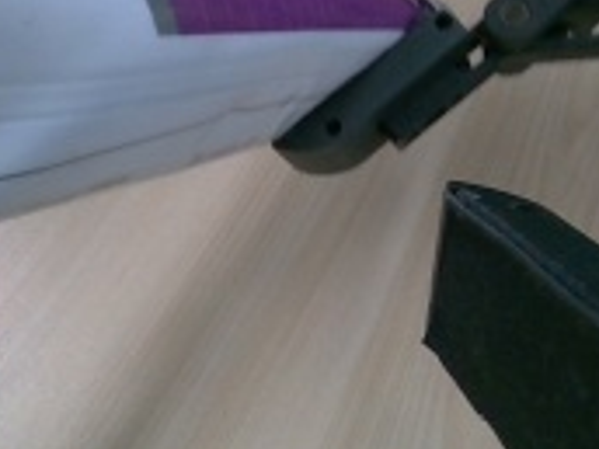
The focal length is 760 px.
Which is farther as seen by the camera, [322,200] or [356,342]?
[322,200]

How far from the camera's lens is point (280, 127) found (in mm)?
138

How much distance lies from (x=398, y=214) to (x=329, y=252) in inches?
1.30

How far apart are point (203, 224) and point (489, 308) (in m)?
0.142

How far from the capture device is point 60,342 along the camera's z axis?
0.190 m

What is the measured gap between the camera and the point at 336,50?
0.423 ft

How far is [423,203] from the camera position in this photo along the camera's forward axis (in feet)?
0.884

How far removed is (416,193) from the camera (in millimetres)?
271

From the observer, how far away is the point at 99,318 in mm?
199

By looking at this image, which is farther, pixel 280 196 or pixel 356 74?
pixel 280 196

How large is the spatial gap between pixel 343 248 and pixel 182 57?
0.515ft

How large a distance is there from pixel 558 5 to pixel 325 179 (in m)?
0.125

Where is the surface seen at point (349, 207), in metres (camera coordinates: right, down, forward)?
(0.015, -0.006, 0.256)

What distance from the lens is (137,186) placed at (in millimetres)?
226

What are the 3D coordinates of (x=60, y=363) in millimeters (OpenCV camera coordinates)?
(-61, 36, 187)

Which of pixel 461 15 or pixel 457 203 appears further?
pixel 461 15

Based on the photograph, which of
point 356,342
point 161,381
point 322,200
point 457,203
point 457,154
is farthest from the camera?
point 457,154

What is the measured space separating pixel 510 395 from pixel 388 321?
0.143m

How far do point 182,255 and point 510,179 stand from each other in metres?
0.133

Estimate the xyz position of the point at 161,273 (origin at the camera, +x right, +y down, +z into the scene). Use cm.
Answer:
(-3.9, 1.4, 21.4)

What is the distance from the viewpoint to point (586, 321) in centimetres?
8.1

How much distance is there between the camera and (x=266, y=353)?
0.703ft

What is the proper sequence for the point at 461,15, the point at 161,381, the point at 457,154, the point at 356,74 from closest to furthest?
1. the point at 356,74
2. the point at 161,381
3. the point at 457,154
4. the point at 461,15
